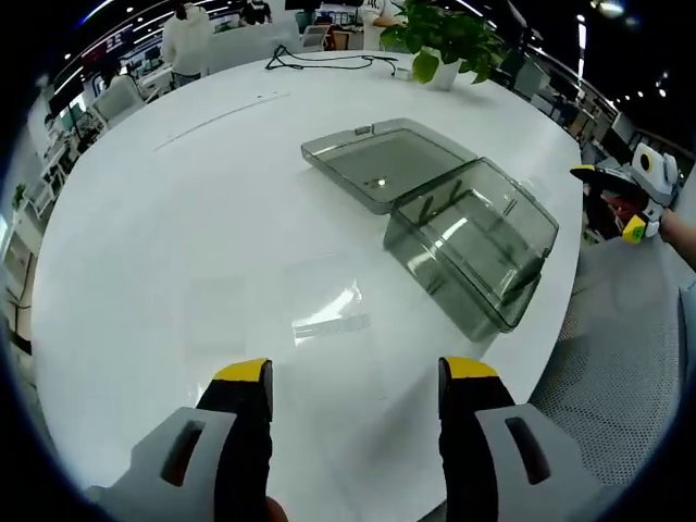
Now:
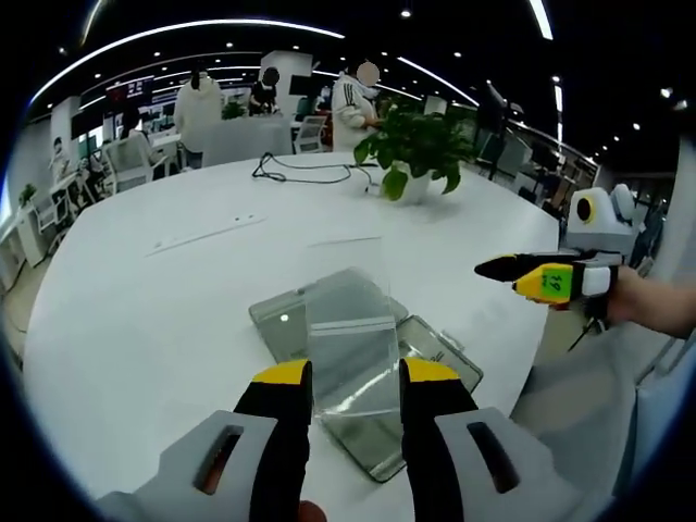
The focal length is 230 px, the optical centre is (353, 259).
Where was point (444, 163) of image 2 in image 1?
[474, 54]
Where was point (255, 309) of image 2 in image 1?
[309, 146]
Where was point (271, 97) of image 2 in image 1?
[265, 15]
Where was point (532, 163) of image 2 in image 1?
[549, 89]
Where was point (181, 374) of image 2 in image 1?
[207, 243]
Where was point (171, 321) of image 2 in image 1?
[192, 191]
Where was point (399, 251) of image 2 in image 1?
[441, 120]
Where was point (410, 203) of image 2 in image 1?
[439, 89]
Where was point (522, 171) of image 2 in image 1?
[539, 94]
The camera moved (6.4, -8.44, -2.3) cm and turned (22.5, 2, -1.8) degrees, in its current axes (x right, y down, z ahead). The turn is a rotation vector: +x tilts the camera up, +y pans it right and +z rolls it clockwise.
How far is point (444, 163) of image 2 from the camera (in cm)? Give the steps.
In image 1: (474, 54)
Lens distortion: too large to triangulate
Estimated depth ≈ 54.6 cm
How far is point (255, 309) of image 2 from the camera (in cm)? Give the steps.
In image 1: (309, 146)
Lens distortion: too large to triangulate
Estimated depth ≈ 24.7 cm
